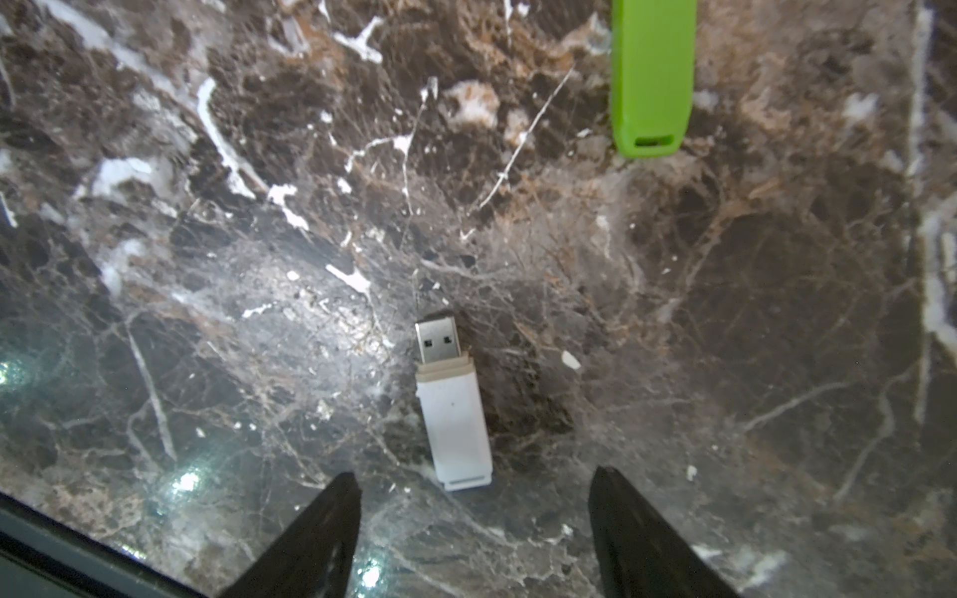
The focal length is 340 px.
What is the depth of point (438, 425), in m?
0.103
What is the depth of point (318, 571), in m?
0.073
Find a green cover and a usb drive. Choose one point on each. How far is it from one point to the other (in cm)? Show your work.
Green cover: pixel (653, 26), depth ≈ 8.5 cm
Usb drive: pixel (446, 384), depth ≈ 10.1 cm
Gap in the image plane ≈ 10.4 cm
Depth gap = 10.1 − 8.5 = 1.6 cm
Straight-line distance = √(gap in the image plane² + depth gap²) = √(10.4² + 1.6²) = 10.5 cm
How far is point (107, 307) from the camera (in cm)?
10.7
